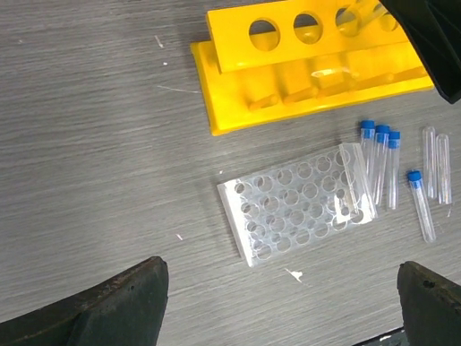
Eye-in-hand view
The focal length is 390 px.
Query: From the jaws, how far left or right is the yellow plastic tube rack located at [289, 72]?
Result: 4 millimetres right to line up with the yellow plastic tube rack.
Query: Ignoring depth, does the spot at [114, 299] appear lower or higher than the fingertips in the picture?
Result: The spot at [114, 299] is lower in the picture.
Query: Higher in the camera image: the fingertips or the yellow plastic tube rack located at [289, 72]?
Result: The yellow plastic tube rack located at [289, 72] is higher in the camera image.
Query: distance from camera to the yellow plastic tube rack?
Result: Somewhere near 343 millimetres.
